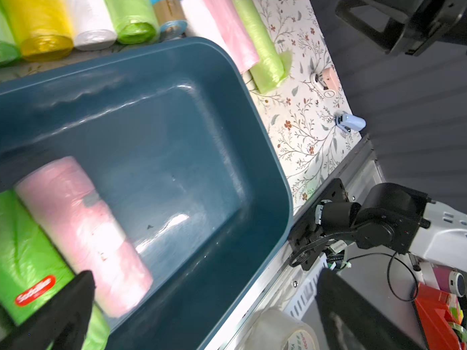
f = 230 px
- When the pink roll at pixel (58, 194) is moved to the bright green roll at pixel (131, 12), does it go right or left in the photo?
A. right
B. left
- A.
- To head to the bright green roll at pixel (131, 12), should the pink roll at pixel (58, 194) move down or up in the image?
A. down
B. up
- B.
